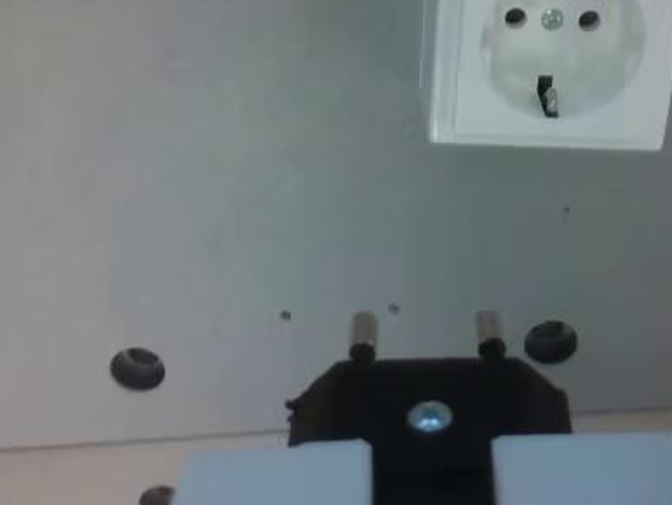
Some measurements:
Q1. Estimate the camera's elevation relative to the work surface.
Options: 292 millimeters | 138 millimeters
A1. 292 millimeters

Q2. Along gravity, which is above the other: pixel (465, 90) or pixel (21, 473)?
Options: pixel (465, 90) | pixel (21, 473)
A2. pixel (465, 90)

